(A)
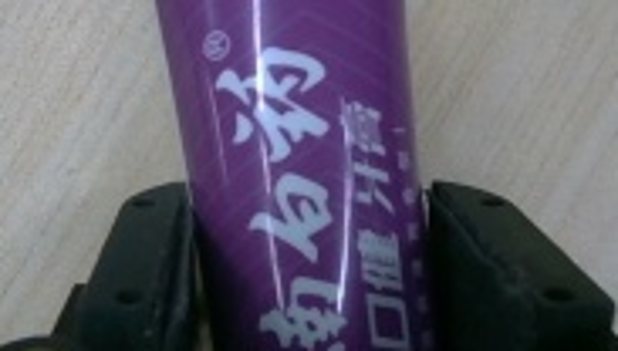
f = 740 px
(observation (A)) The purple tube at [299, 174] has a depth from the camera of 0.077 m.
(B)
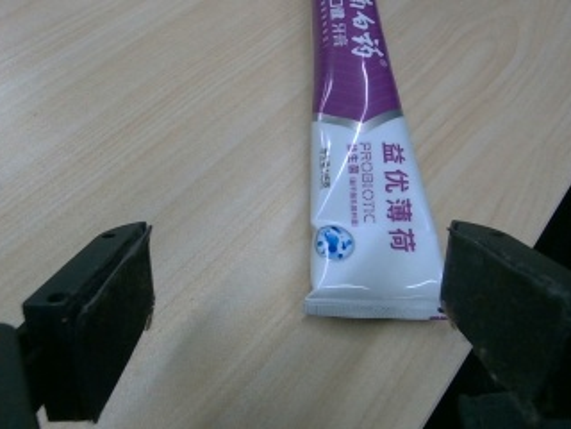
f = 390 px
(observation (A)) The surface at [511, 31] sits 0.115 m from the camera.
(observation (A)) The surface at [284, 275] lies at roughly 0.077 m from the camera.
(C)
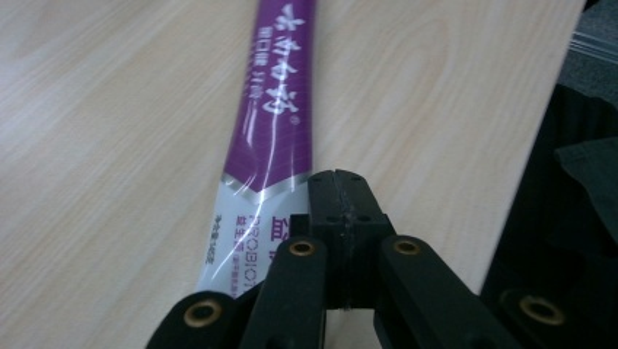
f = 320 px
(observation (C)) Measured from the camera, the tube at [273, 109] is 0.120 m away.
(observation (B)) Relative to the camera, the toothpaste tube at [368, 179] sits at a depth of 0.137 m.
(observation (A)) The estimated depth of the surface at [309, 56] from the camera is 0.077 m.
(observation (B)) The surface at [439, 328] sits 0.127 m from the camera.
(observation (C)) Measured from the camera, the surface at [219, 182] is 0.132 m away.
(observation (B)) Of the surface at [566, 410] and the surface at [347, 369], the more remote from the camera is the surface at [347, 369].
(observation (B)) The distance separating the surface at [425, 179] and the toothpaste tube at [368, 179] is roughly 0.031 m.
